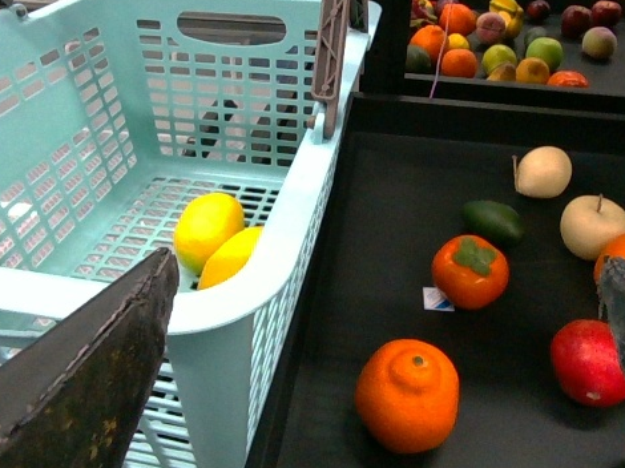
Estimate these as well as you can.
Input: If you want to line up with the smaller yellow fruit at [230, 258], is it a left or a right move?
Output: left
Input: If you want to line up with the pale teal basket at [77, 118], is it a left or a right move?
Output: left
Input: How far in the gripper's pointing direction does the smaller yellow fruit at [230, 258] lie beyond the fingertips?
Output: about 20.6 centimetres
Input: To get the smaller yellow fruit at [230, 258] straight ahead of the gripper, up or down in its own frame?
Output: down
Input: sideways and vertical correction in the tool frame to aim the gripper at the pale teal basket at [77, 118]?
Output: 23.9 centimetres left and 13.1 centimetres down
